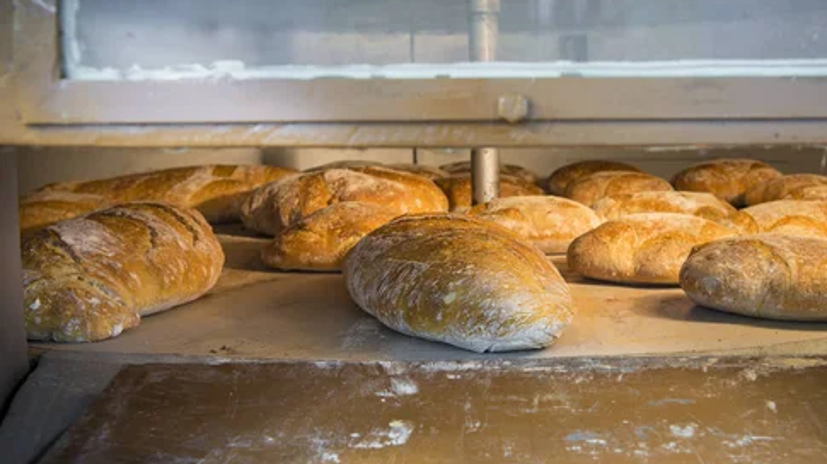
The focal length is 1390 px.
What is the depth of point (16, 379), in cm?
114.1
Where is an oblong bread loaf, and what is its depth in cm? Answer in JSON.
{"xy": [797, 280], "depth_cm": 138.6}
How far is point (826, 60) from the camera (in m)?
0.946
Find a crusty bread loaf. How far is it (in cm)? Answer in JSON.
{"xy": [181, 188], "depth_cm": 214.0}
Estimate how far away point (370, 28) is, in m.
0.956
